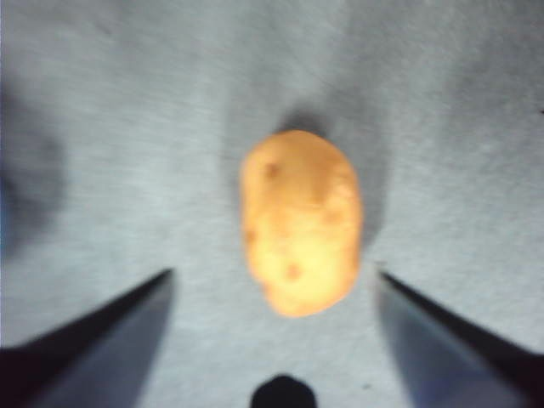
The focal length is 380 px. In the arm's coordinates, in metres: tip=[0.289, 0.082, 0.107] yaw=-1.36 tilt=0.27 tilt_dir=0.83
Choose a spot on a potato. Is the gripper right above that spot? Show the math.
Potato: pixel (301, 222)
Spot straight below the gripper: (291, 247)
Error right in the picture ≈ 0.004 m
Error up in the picture ≈ 0.013 m
Picture right, in the arm's axes = (cos(yaw), sin(yaw)) = (cos(-1.36), sin(-1.36)) = (0.209, -0.978)
Picture up, in the arm's axes = (-sin(yaw), cos(yaw)) = (0.978, 0.209)
Move = error right × picture right + error up × picture up = 0.004 × (0.209, -0.978) + 0.013 × (0.978, 0.209) = (0.014, -0.001) m
Goal = tip + move = (0.289, 0.082) + (0.014, -0.001) = (0.303, 0.081) m
Distance to move = √(0.014² + (-0.001)²) = 0.014 m
Lined up (within 0.02 m)? 0.014 < 0.02, so yes
